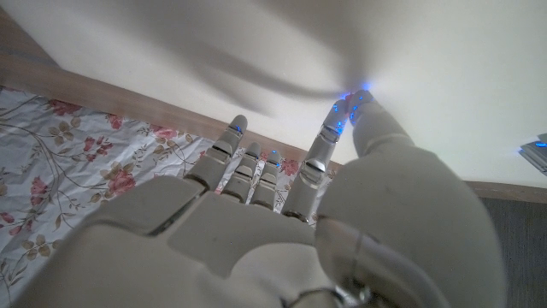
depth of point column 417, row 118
165 millimeters.
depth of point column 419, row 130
188 millimeters.
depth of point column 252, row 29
105 millimeters.
